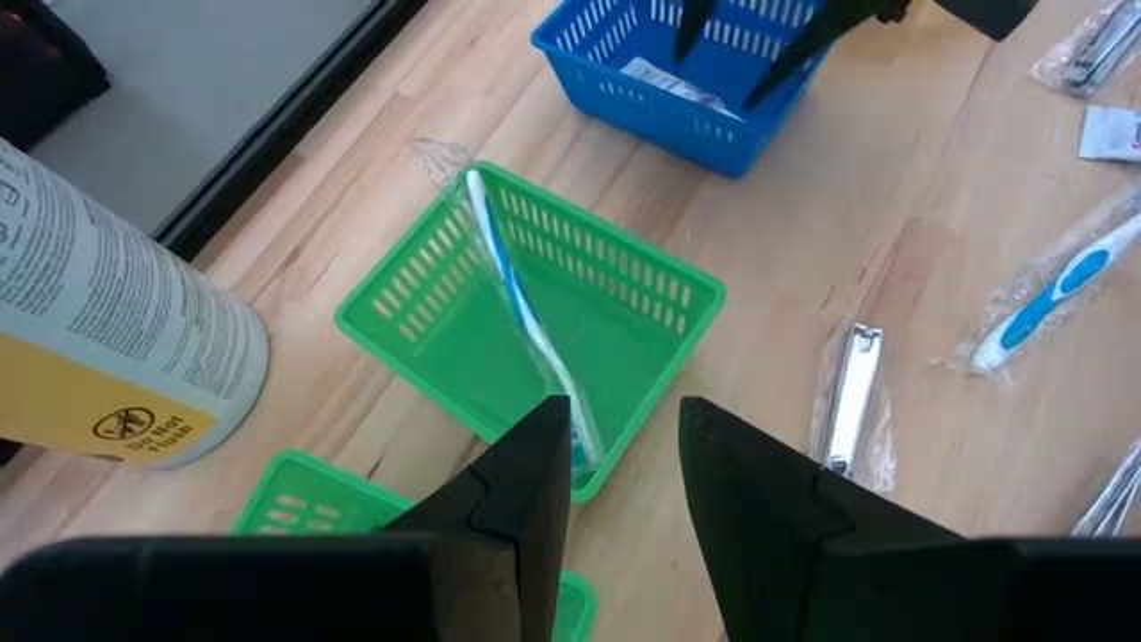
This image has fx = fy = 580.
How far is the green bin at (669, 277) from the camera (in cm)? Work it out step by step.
True size ≈ 11.3 cm
Opposite edges: (456, 418), (594, 214)
Apparent size = sqrt((594 - 456)^2 + (418 - 214)^2) = 246 px
Depth = focal length * true size / apparent size = 580 * 11.3 / 246 = 26.6 cm
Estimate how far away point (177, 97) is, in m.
1.778
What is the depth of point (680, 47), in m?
0.288
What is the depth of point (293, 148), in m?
0.406
